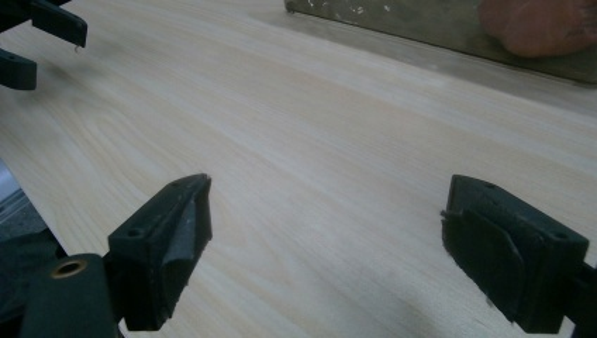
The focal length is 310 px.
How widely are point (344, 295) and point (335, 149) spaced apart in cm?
8.4

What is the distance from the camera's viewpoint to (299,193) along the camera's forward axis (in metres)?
0.167

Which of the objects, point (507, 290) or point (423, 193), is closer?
point (507, 290)

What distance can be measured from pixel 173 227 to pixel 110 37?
34.5cm

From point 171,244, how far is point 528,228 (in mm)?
80

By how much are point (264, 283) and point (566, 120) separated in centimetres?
18.8

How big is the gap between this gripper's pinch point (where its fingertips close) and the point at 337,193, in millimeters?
53

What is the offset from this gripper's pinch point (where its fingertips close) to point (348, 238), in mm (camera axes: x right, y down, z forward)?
(15, 27, 35)

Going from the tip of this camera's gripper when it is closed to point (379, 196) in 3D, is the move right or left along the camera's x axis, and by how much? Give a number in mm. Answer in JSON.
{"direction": "right", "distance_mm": 34}

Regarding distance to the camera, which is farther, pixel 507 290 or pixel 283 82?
pixel 283 82

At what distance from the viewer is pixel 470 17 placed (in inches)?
7.70

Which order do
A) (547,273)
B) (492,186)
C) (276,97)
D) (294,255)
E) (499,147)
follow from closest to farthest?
(547,273), (492,186), (294,255), (499,147), (276,97)

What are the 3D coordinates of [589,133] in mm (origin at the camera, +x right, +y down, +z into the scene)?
(157, -19, 164)

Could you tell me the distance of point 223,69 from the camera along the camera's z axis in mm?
255

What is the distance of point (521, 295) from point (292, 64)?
21.7cm

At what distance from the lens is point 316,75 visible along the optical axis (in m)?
0.232

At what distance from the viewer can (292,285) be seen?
5.41 inches

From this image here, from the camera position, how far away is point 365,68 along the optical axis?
22.7cm

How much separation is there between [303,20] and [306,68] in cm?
7.6

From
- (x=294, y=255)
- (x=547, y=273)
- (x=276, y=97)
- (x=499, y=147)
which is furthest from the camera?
(x=276, y=97)

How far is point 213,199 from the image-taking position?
6.84 inches

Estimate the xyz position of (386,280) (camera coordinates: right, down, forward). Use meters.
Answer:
(0.038, 0.049, 0.133)

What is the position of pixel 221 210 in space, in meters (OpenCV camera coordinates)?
(-0.042, 0.023, 0.168)

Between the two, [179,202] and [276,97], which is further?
[276,97]

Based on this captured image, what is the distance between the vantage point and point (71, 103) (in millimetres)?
257

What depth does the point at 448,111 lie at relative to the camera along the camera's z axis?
0.619 ft

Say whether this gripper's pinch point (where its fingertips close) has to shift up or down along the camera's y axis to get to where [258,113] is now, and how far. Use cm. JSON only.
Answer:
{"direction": "up", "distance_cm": 4.5}
